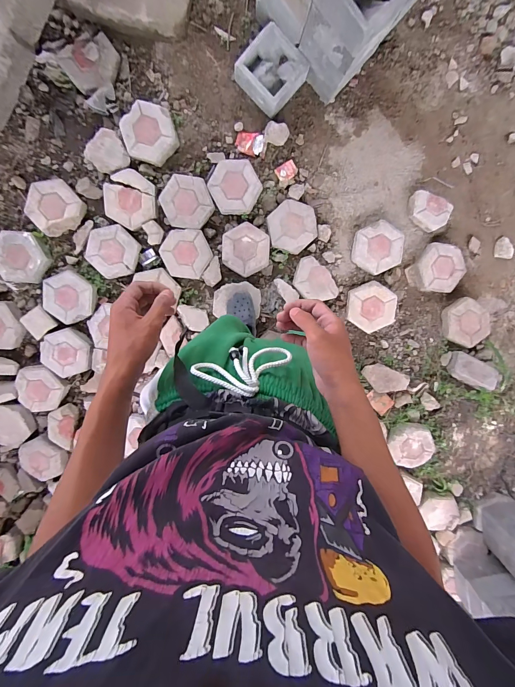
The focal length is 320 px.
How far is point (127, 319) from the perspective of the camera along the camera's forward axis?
39.1 cm

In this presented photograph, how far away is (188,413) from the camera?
0.39 metres

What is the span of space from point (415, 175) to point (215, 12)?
3.146ft

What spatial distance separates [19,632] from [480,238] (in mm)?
1735

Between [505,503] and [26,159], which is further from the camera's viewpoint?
[505,503]

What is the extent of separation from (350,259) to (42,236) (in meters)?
1.25

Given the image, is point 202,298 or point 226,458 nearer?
point 226,458

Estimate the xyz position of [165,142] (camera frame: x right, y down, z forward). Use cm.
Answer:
(-35.5, -76.9, 122.0)

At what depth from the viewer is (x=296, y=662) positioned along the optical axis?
154mm

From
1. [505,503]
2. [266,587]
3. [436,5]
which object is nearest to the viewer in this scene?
[266,587]

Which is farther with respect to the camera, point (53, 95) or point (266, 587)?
point (53, 95)

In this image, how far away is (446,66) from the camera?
122.3cm

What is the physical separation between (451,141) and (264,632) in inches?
66.15

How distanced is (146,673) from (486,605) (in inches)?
71.81

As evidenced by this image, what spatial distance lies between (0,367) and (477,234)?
2.07 metres

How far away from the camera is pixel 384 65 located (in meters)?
1.23

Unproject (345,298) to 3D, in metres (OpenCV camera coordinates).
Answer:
(0.381, -0.197, 1.381)

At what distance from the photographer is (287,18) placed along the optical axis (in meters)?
1.05

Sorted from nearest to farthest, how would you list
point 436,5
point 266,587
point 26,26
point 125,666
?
1. point 125,666
2. point 266,587
3. point 26,26
4. point 436,5

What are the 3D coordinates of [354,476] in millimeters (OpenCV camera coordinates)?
(96, 131, 313)

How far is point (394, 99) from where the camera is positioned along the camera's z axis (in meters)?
1.26

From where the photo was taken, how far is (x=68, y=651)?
146 millimetres

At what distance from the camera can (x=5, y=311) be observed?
129.3cm
